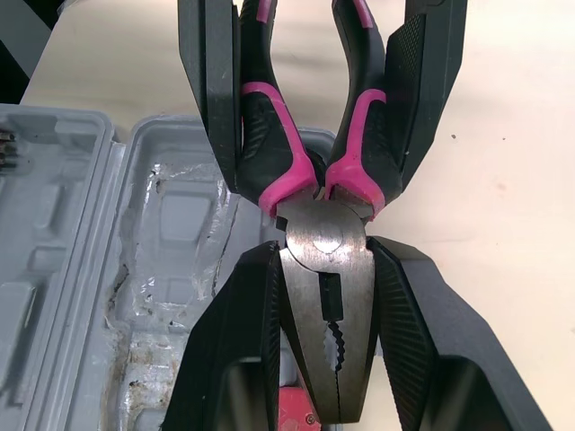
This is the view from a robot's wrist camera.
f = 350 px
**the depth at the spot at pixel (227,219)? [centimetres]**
19.2 cm

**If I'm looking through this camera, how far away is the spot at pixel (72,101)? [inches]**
8.6 in

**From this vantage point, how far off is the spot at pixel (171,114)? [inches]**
8.6 in

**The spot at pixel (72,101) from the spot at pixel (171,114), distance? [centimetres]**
6.3 cm

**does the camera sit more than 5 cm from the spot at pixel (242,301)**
Yes

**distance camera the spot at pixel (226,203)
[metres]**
0.195 m

